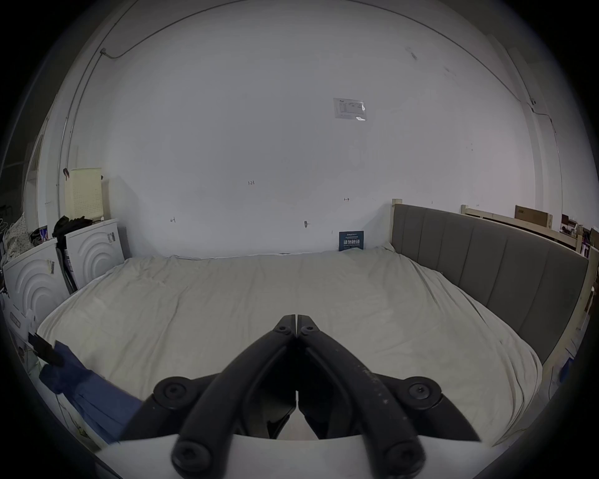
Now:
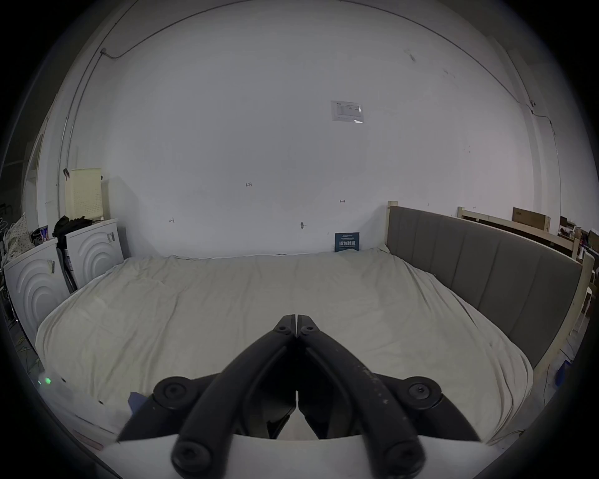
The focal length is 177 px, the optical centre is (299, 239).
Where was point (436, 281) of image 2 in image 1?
[444, 278]
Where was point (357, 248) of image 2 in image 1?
[361, 247]
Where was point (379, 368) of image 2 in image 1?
[391, 369]
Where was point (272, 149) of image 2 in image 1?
[275, 146]
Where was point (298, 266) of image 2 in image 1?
[303, 265]
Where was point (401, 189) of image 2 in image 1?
[405, 187]
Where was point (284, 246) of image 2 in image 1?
[288, 245]
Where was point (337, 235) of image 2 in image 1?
[341, 233]
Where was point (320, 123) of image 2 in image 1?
[323, 120]
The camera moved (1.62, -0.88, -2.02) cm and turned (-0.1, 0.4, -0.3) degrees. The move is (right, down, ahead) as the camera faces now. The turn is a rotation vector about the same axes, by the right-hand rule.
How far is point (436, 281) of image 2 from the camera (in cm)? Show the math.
Match in image 1: (444, 278)
Lens distortion: too large to triangulate
Estimated depth ≈ 57.3 cm
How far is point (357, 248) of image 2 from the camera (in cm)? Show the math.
Match in image 1: (361, 247)
Lens distortion: small
Without the rotation = (361, 247) rotated by (0.1, -0.4, 0.3) degrees = (360, 247)
Parallax in x = 360 − 357 = 3 px, too small to triangulate
Estimated depth ≈ 122.4 cm
